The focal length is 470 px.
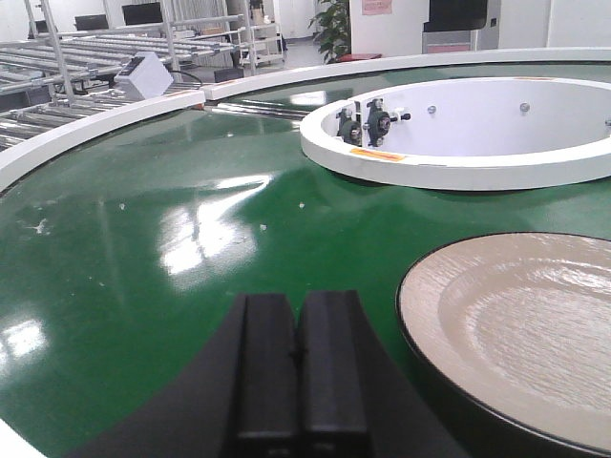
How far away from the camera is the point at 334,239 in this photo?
0.509 m

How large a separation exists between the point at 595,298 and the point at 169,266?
37.5 centimetres

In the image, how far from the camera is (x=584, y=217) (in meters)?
0.503

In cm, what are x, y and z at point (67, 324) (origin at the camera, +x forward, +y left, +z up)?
(41.0, 19.6, -10.0)

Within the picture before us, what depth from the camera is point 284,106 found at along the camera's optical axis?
1.179 meters

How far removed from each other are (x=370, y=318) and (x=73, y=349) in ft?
0.784

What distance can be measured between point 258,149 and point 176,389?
2.568 ft

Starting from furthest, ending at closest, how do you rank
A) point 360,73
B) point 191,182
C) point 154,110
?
point 360,73 > point 154,110 > point 191,182

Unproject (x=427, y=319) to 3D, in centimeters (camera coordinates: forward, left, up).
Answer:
(32.5, -9.1, -7.6)

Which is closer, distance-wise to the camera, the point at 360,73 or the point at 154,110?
the point at 154,110

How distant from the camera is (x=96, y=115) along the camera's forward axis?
43.16 inches

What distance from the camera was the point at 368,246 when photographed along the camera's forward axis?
48.8 centimetres

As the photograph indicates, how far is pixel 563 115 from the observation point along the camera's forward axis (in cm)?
95.4

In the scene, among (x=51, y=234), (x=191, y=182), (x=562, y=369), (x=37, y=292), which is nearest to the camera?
(x=562, y=369)

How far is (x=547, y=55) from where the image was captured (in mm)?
1411

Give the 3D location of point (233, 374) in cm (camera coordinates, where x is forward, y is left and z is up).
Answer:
(8.7, 1.1, -3.0)

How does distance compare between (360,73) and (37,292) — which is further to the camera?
(360,73)

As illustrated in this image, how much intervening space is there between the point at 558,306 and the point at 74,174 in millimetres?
751

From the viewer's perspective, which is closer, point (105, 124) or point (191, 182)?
point (191, 182)

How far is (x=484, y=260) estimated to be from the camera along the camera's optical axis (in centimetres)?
37.6

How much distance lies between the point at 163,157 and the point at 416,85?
0.593m

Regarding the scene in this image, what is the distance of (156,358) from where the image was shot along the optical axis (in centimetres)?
36.1

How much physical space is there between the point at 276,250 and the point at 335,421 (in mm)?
422
